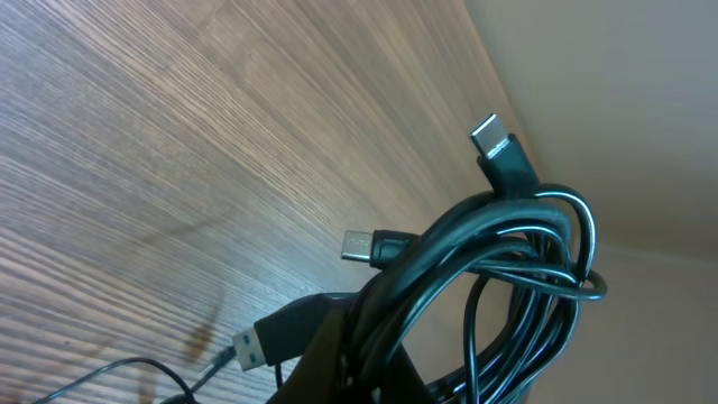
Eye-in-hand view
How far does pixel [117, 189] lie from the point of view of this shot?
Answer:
Somewhere near 251 mm.
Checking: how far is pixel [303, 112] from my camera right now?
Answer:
Somewhere near 348 mm.
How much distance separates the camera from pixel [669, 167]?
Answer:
Depth: 621 mm.
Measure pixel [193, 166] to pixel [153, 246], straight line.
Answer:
About 67 mm.
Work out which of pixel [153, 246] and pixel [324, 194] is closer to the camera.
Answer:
That would be pixel [153, 246].
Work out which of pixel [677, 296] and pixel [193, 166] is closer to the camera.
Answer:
That's pixel [193, 166].
